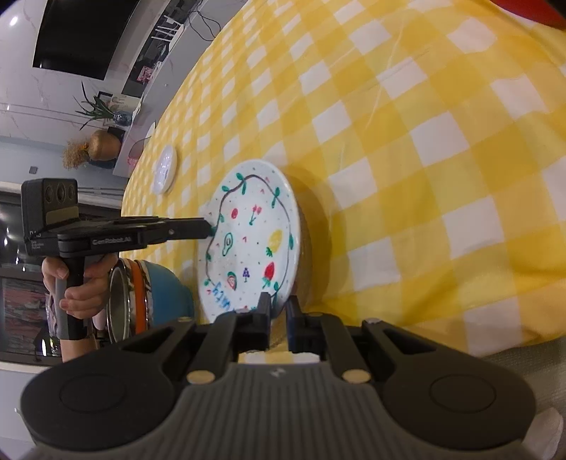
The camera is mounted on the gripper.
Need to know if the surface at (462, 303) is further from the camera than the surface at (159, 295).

No.

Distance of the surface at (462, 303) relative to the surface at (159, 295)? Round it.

28 cm.

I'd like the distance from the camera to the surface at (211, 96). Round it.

36 cm.

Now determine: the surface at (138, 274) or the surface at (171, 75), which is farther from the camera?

The surface at (171, 75).

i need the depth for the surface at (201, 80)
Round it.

41 cm.

